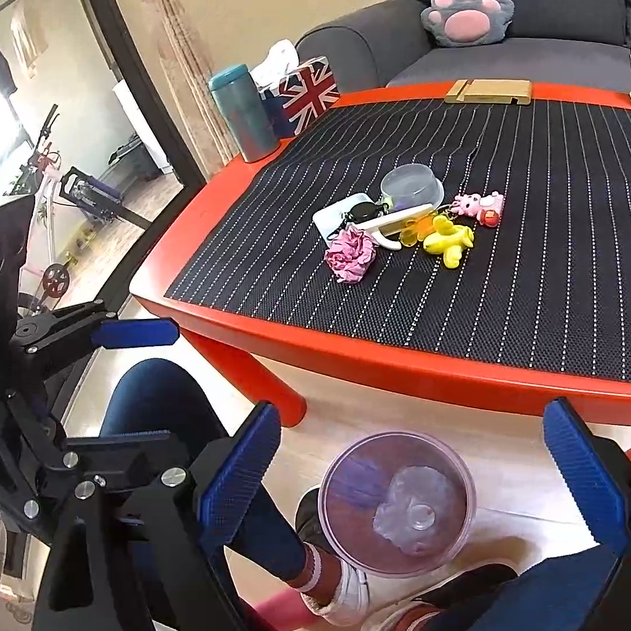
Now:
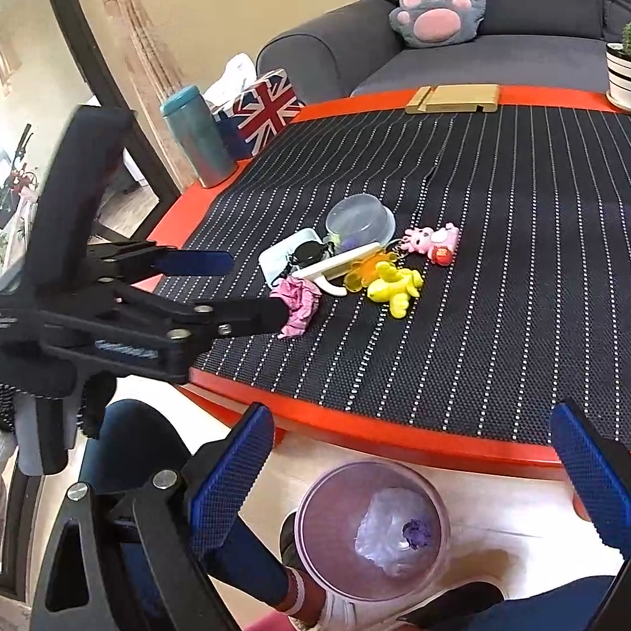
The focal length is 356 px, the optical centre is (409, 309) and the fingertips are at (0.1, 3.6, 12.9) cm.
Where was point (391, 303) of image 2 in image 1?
[445, 255]
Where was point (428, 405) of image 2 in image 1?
[482, 341]
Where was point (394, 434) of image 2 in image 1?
[451, 366]
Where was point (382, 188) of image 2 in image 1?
[429, 162]
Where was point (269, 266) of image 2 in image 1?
[324, 224]
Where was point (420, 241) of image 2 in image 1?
[469, 205]
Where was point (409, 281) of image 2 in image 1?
[464, 234]
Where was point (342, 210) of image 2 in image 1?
[395, 176]
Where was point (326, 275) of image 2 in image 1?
[382, 231]
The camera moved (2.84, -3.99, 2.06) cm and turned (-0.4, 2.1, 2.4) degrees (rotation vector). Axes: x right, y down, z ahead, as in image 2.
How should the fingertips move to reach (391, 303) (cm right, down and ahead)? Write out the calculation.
Same point in image 1: (445, 255)
Lens distortion: small
With the camera's turn undone = (445, 255) rotated by (0.4, -2.1, -2.4) degrees = (430, 251)
Shift in y = 251 - 303 = -52 px
Pixels from centre = 251 - 309 = -58 px
Depth = (focal length * move down - pixels from centre * move ahead) / shift = (356 * (-3.99) - (-58) * 2.06) / (-52) = (-1420.44 - (-119.48)) / (-52) = -1300.96 / (-52) = 25.0 cm
Right of the camera = (x - centre x) * depth / focal length = (391 - 409) * 25.0 / 356 = -1.3 cm
Down from the camera = (y - centre y) * depth / focal length = (303 - 309) * 25.0 / 356 = -0.4 cm
Offset = (right, down, depth) - fingertips = (-1.3, -0.4, 25.0) - (0.1, 3.6, 12.9) = (-1.4, -4.0, 12.1) cm
Is that point where the fingertips would close? no
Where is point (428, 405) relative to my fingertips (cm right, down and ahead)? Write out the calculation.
Same point in image 1: (482, 341)
Lens distortion: small
With the camera's turn undone = (482, 341) rotated by (0.4, -2.1, -2.4) degrees = (470, 335)
Shift in y = 335 - 405 = -70 px
Pixels from centre = 335 - 309 = 26 px
Depth = (focal length * move down - pixels from centre * move ahead) / shift = (356 * (-3.99) - 26 * 2.06) / (-70) = (-1420.44 - 53.56) / (-70) = -1474 / (-70) = 21.1 cm
Right of the camera: about 1.2 cm
Down from the camera: about 5.9 cm
Offset = (right, down, depth) - fingertips = (1.2, 5.9, 21.1) - (0.1, 3.6, 12.9) = (1.1, 2.3, 8.2) cm
Is that point where the fingertips would close? no
